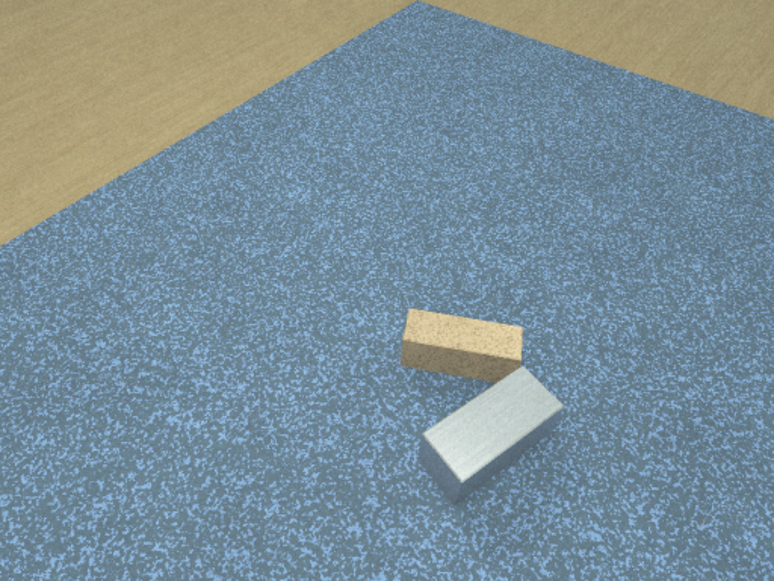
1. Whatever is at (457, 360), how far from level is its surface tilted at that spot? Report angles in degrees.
90
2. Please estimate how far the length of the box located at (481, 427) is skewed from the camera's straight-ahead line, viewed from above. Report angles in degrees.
52
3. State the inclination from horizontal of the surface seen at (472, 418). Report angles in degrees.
0
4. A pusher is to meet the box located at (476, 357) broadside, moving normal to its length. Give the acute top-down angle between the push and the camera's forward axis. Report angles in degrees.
11
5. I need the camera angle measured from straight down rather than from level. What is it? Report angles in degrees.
41
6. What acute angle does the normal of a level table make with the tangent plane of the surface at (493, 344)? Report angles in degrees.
90
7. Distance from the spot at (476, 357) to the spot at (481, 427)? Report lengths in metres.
0.05
